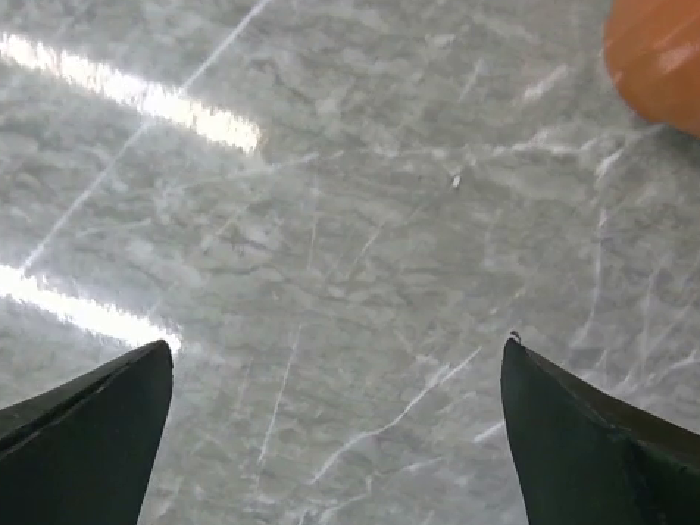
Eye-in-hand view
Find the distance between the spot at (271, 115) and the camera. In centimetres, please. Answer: 34.4 cm.
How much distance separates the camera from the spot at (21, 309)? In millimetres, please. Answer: 346 mm.
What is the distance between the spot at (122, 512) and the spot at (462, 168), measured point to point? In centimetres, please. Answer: 27.6 cm.
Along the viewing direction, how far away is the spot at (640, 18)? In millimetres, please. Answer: 287 mm.
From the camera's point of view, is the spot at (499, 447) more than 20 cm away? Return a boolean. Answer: True
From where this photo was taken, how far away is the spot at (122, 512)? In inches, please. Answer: 4.6 in.
